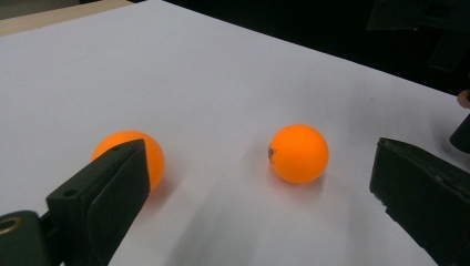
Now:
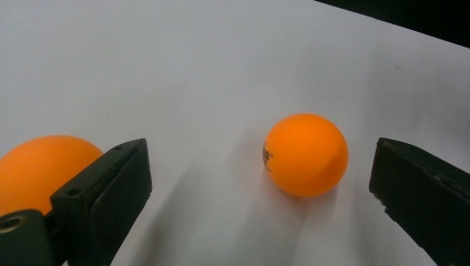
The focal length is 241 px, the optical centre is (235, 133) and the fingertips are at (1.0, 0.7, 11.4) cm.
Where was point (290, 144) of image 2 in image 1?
[288, 142]
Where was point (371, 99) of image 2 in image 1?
[351, 121]
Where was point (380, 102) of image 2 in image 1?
[358, 124]
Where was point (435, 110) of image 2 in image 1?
[401, 131]
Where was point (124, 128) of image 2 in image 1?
[162, 136]
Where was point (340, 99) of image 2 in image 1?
[327, 121]
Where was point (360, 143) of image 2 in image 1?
[341, 150]
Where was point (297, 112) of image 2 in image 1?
[294, 123]
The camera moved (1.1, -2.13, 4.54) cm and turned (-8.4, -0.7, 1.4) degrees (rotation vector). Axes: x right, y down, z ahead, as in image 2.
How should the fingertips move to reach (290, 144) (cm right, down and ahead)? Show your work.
In image 1: (288, 142)
Lens distortion: small
Without the rotation = (288, 142) rotated by (8.4, 0.7, -1.4) degrees = (291, 105)
Parallax in y = 105 - 144 = -39 px
Pixels from centre = 105 - 133 = -28 px
Depth = (focal length · move down - pixels from centre · move ahead) / parallax = (241 · (-2.13) - (-28) · 4.54) / (-39) = (-513.33 - (-127.12)) / (-39) = -386.21 / (-39) = 9.9 cm
Right of the camera = (x - centre x) · depth / focal length = (290 - 235) · 9.9 / 241 = 2.3 cm
Down from the camera = (y - centre y) · depth / focal length = (144 - 133) · 9.9 / 241 = 0.5 cm
Offset = (right, down, depth) - fingertips = (2.3, 0.5, 9.9) - (1.0, 0.7, 11.4) = (1.3, -0.2, -1.5) cm
Would closing now pinch that exact spot? yes
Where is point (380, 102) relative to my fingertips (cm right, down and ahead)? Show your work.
In image 1: (358, 124)
Lens distortion: small
Without the rotation = (358, 124) rotated by (8.4, 0.7, -1.4) degrees = (363, 85)
Parallax in x = 363 - 380 = -17 px
Pixels from centre = 363 - 235 = 128 px
Depth = (focal length · move right - pixels from centre · move ahead) / parallax = (241 · 1.1 - 128 · 4.54) / (-17) = (265.1 - 581.12) / (-17) = -316.02 / (-17) = 18.6 cm
Right of the camera = (x - centre x) · depth / focal length = (380 - 235) · 18.6 / 241 = 11.2 cm
Down from the camera = (y - centre y) · depth / focal length = (102 - 133) · 18.6 / 241 = -2.4 cm
Offset = (right, down, depth) - fingertips = (11.2, -2.4, 18.6) - (1.0, 0.7, 11.4) = (10.2, -3.1, 7.2) cm
Would closing now pinch that exact spot? no
